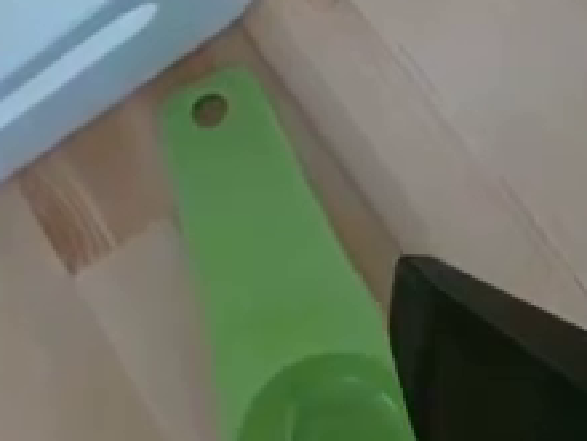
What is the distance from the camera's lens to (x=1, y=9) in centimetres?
24.1

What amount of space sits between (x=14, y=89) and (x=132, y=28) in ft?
0.099

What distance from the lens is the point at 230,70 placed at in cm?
23.4

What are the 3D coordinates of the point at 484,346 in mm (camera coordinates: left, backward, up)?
(-18, -90, -12)

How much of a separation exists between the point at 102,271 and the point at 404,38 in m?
0.102

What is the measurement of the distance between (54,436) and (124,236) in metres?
0.059

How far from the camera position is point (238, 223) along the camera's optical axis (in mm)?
226

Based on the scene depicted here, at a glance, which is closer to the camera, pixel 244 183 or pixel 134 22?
pixel 134 22

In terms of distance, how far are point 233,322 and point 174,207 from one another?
0.121 ft

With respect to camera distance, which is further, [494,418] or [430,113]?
[430,113]

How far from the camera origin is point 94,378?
23.6 centimetres

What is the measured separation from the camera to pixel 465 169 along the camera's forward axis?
0.230 metres

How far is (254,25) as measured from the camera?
236 millimetres

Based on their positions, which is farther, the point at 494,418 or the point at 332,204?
the point at 332,204

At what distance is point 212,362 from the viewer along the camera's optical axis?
22.0cm

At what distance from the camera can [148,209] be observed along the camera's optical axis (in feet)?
0.775

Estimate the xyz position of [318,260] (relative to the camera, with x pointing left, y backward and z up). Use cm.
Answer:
(-0.5, -21.9, -0.9)

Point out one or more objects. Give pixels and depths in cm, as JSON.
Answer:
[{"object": "green cup", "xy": [305, 383], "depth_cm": 21.5}]
